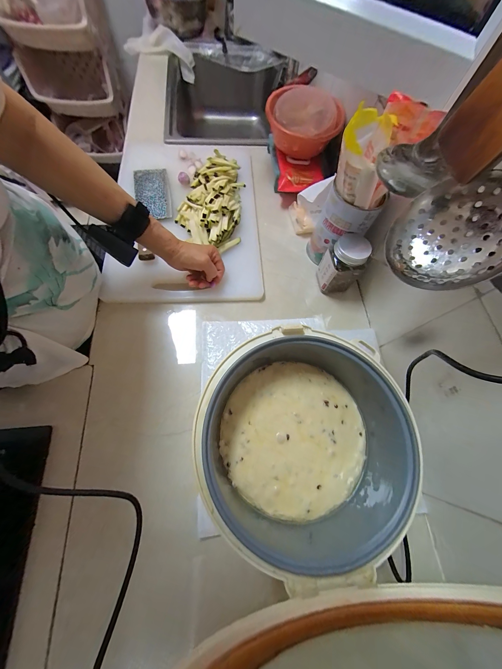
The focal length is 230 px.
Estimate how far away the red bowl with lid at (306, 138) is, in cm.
54.6
